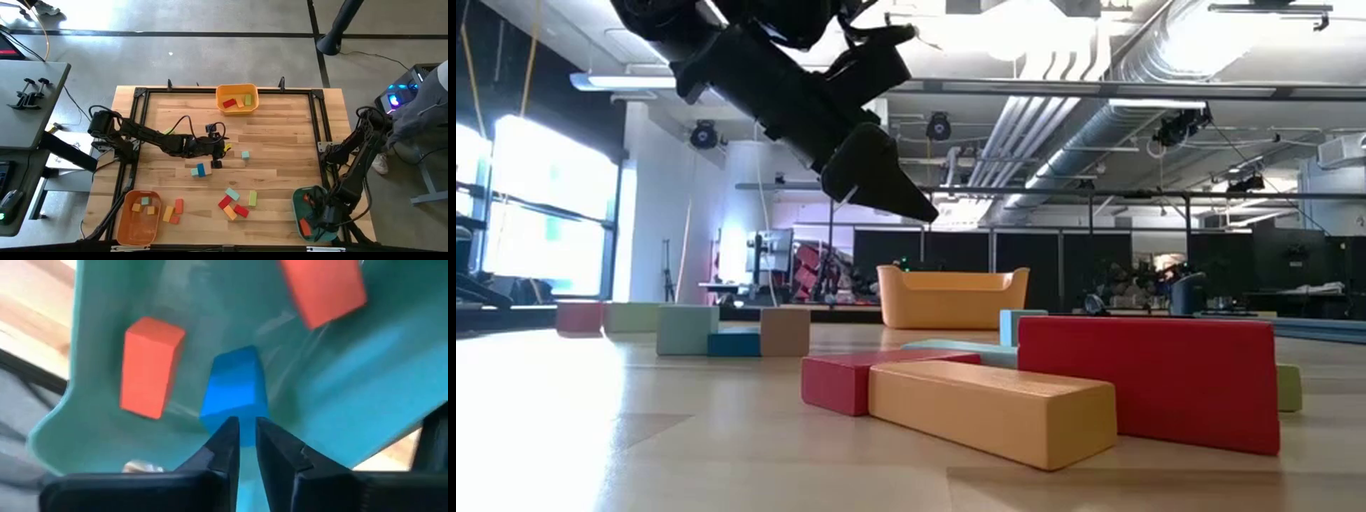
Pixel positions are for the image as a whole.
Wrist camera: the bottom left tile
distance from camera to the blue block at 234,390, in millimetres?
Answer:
The blue block at 234,390 sits about 121 mm away.
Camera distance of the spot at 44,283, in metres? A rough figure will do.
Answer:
0.15 m or so.
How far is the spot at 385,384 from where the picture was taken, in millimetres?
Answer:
107 mm from the camera.
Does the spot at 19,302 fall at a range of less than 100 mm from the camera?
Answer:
no
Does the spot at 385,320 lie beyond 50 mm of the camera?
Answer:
yes
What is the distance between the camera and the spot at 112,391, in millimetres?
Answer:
About 154 mm from the camera.
